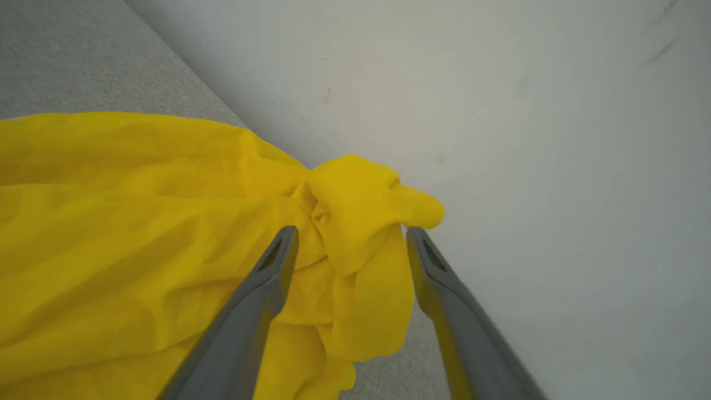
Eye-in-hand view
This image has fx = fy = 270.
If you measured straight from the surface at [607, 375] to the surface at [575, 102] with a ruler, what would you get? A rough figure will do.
0.32 metres
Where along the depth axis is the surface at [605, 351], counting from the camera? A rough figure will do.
0.27 metres
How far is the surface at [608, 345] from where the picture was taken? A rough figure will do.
0.26 metres
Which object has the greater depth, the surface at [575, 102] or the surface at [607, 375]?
the surface at [607, 375]
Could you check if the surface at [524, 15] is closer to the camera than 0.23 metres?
yes
